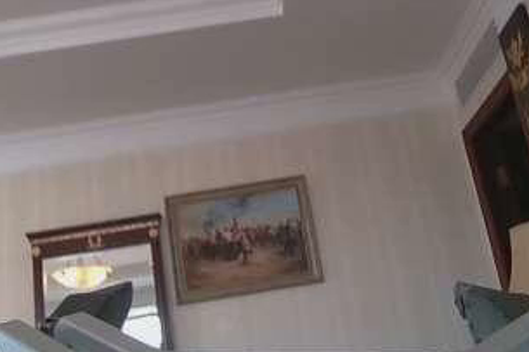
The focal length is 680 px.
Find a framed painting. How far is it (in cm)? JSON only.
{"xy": [245, 238], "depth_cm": 372.5}
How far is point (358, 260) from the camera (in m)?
3.683
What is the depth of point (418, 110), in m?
3.962
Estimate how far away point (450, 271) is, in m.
3.635
